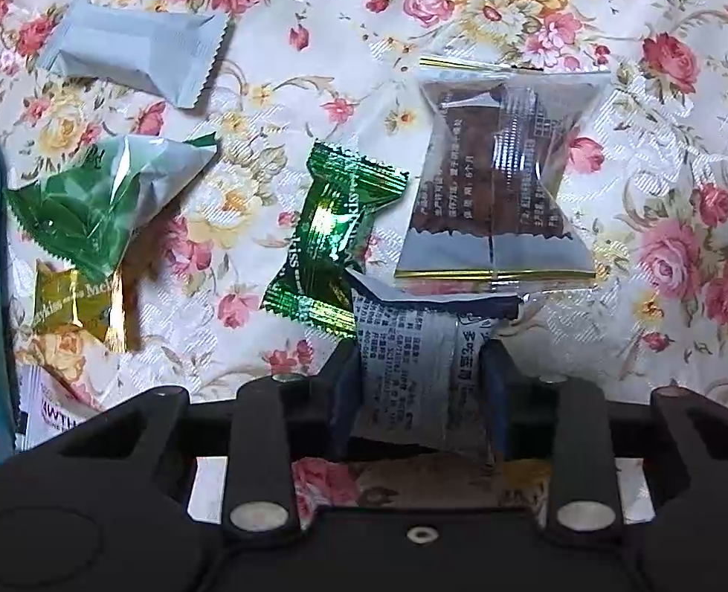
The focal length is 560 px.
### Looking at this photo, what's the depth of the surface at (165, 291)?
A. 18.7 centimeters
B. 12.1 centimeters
A

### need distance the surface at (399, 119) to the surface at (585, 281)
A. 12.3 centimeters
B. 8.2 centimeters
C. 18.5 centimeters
B

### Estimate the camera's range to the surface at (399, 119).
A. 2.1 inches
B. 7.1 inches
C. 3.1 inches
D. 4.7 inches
B

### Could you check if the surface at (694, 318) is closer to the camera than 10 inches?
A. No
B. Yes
B

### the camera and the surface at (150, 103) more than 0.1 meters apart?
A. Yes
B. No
A

